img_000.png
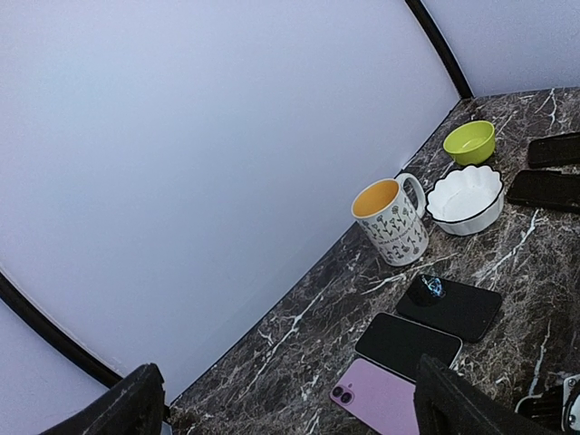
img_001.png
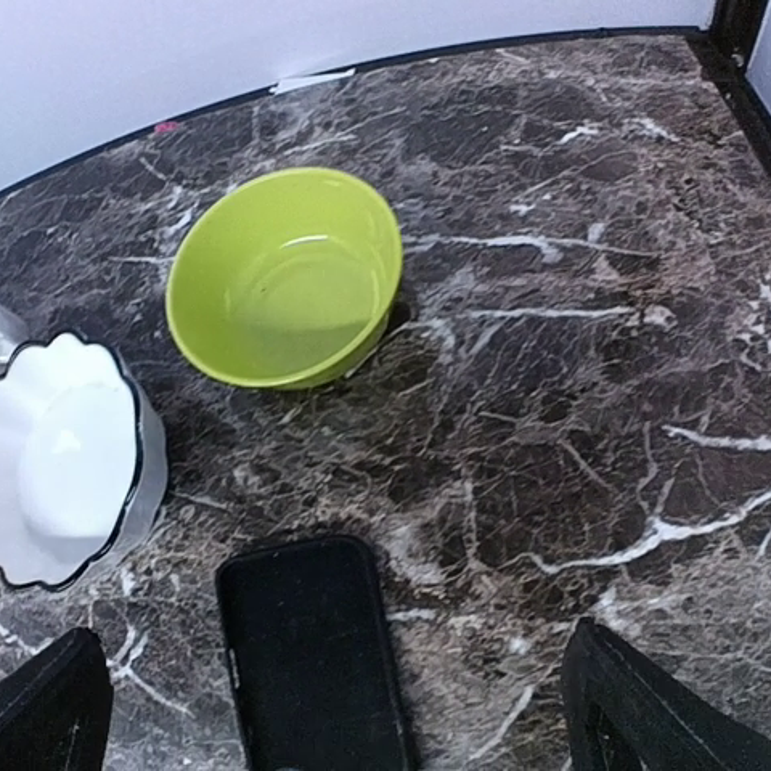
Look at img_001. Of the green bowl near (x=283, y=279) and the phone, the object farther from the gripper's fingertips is the green bowl.
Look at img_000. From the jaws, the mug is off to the right as seen in the photo.
